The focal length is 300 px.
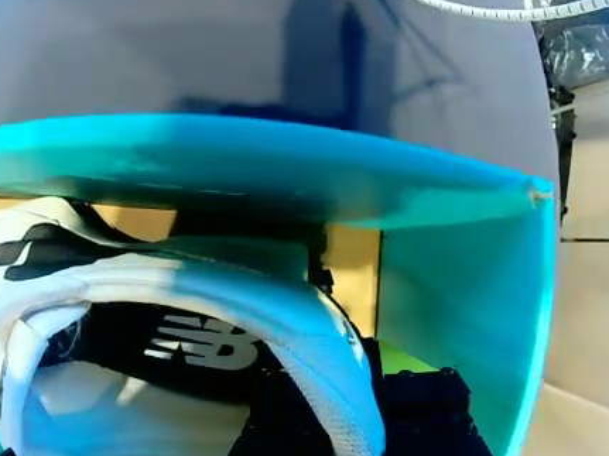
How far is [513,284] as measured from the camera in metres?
0.084

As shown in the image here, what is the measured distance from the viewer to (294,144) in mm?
62

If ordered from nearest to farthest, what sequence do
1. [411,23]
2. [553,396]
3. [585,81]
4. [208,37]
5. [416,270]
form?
[416,270], [208,37], [411,23], [553,396], [585,81]

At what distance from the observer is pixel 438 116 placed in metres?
0.223

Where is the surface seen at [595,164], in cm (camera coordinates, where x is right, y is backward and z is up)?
(142.8, -93.5, 33.1)

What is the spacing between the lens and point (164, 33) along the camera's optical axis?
0.189 metres

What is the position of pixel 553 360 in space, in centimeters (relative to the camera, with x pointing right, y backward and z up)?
(107.9, -89.4, -61.9)

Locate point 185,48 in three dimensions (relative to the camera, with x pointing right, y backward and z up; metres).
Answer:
(-0.100, -0.192, 0.138)

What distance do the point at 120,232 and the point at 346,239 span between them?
0.521 ft

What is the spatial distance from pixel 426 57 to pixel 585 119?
1.714 metres

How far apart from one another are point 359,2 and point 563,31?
191.0cm

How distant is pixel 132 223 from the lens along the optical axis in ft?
0.592

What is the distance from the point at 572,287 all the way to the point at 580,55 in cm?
133.4

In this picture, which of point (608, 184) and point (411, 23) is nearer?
point (411, 23)

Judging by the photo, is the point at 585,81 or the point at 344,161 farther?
the point at 585,81

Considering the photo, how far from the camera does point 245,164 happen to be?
2.89 inches

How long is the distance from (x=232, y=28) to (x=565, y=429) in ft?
5.070

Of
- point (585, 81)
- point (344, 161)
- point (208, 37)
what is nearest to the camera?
point (344, 161)

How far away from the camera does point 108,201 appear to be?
0.160 metres

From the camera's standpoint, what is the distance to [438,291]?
0.132m

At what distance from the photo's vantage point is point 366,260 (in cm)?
20.3

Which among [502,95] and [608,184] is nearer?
[502,95]
